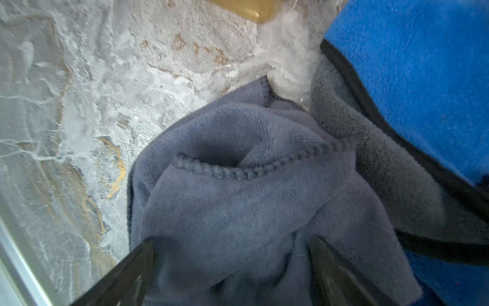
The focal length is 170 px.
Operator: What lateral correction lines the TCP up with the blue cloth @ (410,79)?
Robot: right: 11.5 cm
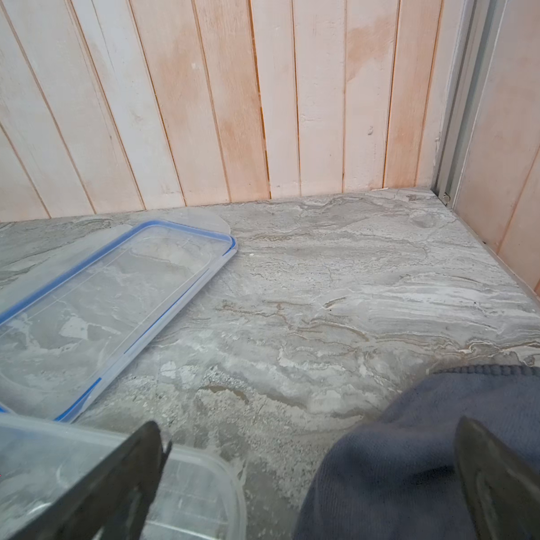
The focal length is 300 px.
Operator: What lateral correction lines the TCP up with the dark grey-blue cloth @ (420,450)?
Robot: right: 4.7 cm
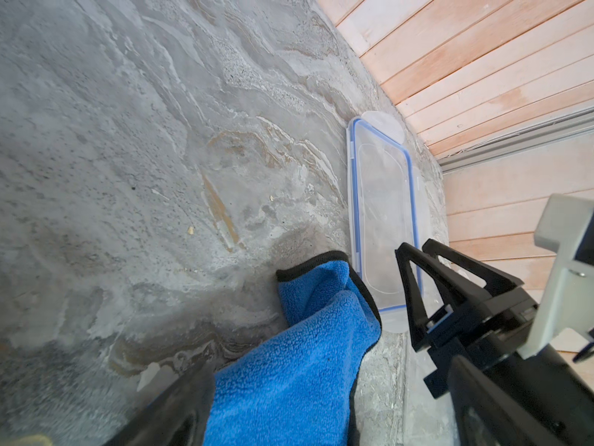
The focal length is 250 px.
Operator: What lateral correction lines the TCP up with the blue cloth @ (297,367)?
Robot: left: 2.0 cm
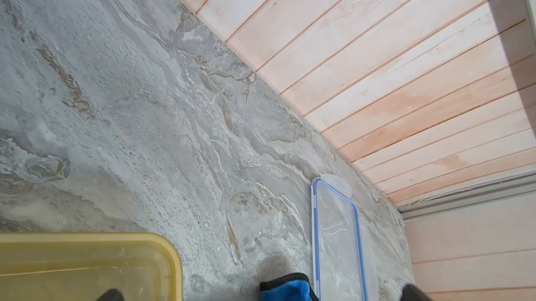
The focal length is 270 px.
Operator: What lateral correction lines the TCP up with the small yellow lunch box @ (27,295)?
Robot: left: 15.8 cm
